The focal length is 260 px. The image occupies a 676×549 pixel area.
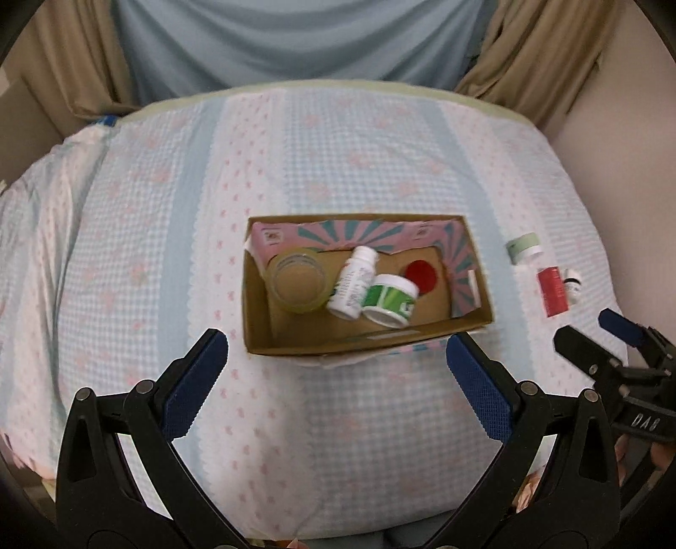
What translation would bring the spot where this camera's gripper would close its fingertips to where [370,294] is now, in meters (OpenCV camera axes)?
(0.047, 0.009, 0.235)

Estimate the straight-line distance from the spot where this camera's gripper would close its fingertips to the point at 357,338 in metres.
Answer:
0.259

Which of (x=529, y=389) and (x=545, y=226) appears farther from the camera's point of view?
(x=545, y=226)

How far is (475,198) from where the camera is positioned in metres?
0.502

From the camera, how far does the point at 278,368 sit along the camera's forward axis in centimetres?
35.4

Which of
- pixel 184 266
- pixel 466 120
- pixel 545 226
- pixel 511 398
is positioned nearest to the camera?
pixel 511 398

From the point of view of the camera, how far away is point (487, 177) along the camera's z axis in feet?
1.743

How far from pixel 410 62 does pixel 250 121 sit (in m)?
0.627

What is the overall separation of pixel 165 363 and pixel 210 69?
0.886 m

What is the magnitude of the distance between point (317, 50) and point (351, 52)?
4.45 inches

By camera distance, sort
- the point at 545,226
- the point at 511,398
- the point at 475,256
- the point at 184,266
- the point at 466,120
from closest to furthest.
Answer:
the point at 511,398 → the point at 475,256 → the point at 184,266 → the point at 545,226 → the point at 466,120

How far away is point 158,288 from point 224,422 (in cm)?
25.1

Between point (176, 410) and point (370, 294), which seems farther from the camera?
point (370, 294)

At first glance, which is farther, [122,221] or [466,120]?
[466,120]

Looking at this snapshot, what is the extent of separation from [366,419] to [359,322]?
0.152 meters

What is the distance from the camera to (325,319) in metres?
0.388

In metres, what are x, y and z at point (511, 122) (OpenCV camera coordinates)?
(0.608, -0.495, 0.657)

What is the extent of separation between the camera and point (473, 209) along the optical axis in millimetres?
492

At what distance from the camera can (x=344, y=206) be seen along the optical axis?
1.528 ft

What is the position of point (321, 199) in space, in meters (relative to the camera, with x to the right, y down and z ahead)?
(-0.029, -0.119, 0.468)

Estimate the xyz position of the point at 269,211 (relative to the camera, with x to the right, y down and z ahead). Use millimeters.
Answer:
(-122, -94, 450)

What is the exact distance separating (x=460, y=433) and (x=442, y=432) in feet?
0.114

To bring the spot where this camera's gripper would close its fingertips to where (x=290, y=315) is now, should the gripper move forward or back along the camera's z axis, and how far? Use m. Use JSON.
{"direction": "forward", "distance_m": 0.254}

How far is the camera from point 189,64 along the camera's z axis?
57.5 cm

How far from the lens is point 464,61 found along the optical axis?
0.658 m

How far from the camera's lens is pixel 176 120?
0.543 m

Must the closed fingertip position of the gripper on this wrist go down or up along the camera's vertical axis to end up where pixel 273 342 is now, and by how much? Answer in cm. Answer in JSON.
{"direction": "down", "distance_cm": 8.1}
